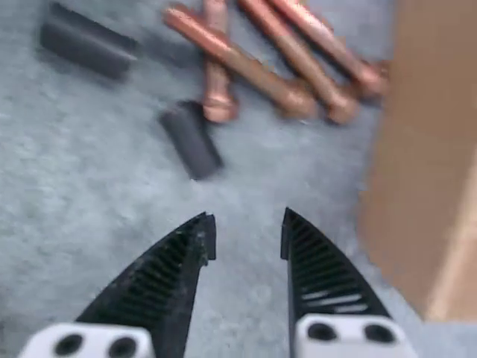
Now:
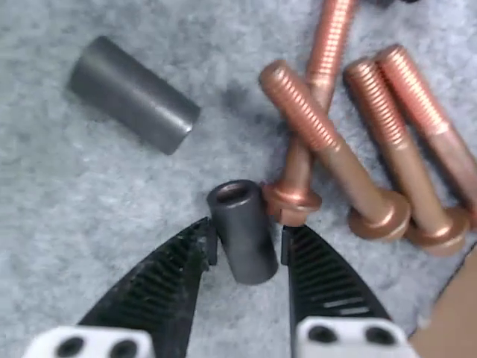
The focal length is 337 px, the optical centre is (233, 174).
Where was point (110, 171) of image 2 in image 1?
[83, 112]
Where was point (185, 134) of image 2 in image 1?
[129, 62]
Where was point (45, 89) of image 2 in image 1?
[19, 56]
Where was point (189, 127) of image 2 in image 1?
[131, 57]
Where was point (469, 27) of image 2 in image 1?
out of view
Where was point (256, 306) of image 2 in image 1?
[229, 209]
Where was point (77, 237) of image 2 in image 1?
[71, 174]
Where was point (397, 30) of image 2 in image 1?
out of view
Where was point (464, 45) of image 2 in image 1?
out of view
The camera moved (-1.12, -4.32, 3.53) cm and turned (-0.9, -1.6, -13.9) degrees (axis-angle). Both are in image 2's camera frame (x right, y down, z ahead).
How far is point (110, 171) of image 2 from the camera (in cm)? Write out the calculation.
In image 1: (83, 112)
Lens distortion: small
With the camera's turn undone = (83, 112) rotated by (0.9, 1.6, 13.9) degrees = (113, 74)
Shift in y = 74 - 171 = -97 px
Pixels from centre = 74 - 174 = -100 px
Depth = (focal length × move down - pixels from centre × move ahead) / shift = (337 × (-4.32) - (-100) × 3.53) / (-97) = (-1455.84 - (-353)) / (-97) = -1102.84 / (-97) = 11.4 cm
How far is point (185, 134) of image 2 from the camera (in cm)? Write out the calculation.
In image 1: (129, 62)
Lens distortion: small
With the camera's turn undone = (129, 62) rotated by (0.9, 1.6, 13.9) degrees = (169, 36)
Shift in y = 36 - 134 = -98 px
Pixels from centre = 36 - 174 = -138 px
Depth = (focal length × move down - pixels from centre × move ahead) / shift = (337 × (-4.32) - (-138) × 3.53) / (-98) = (-1455.84 - (-487.14)) / (-98) = -968.7 / (-98) = 9.9 cm
